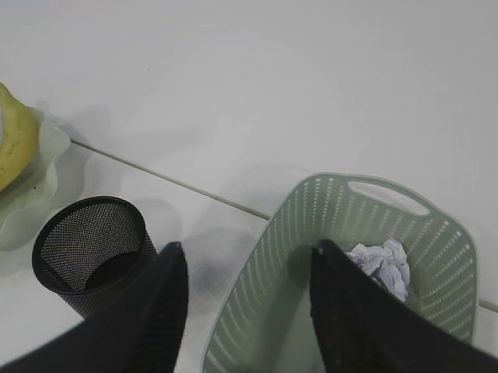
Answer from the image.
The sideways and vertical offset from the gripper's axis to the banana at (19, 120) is 0.249 meters to the left and 0.053 meters down.
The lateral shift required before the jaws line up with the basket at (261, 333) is 0.015 meters to the right.
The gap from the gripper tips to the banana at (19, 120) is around 0.412 meters.
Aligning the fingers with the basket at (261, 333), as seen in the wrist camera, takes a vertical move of 0.195 meters down.
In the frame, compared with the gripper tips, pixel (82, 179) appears higher.
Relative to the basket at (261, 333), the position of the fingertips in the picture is higher.
